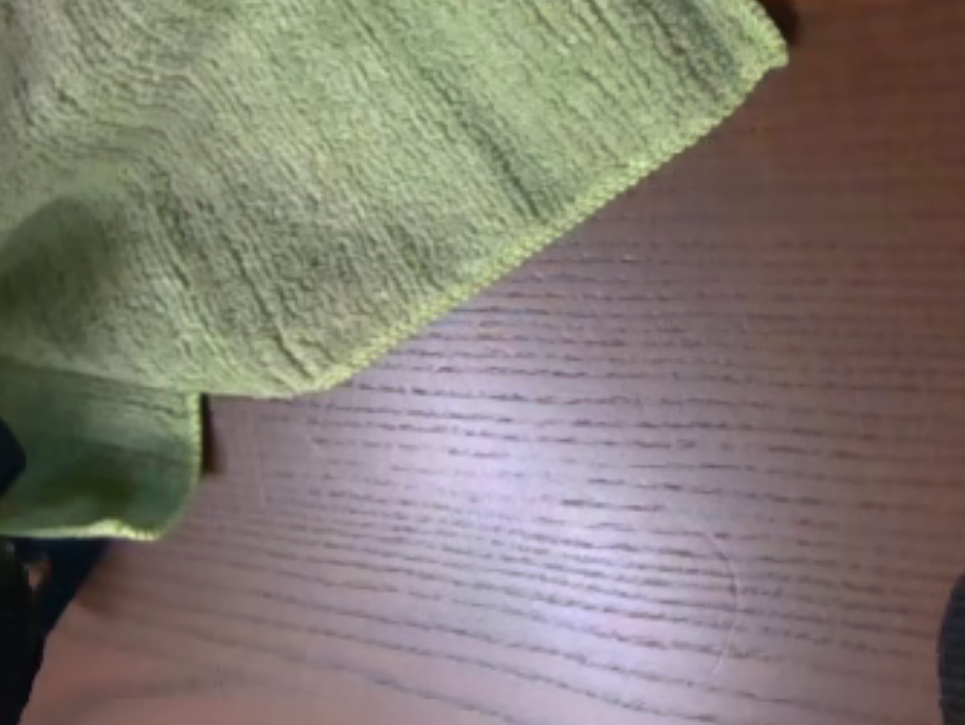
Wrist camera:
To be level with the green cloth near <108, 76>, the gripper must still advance 15.2 centimetres.
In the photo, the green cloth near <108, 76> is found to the left of the gripper.
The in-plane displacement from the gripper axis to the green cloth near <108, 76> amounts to 9.0 centimetres left and 2.5 centimetres up.
